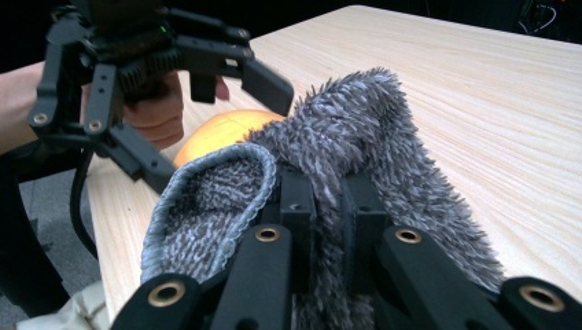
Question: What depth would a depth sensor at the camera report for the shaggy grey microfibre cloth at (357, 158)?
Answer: around 91 millimetres

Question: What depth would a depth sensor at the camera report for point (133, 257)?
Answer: around 234 millimetres

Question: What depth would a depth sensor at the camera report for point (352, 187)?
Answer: around 83 millimetres

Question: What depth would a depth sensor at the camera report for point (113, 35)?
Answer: around 174 millimetres

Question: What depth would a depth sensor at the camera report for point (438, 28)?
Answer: around 505 millimetres

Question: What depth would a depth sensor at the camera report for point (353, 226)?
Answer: around 72 millimetres

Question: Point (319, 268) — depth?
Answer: around 81 millimetres

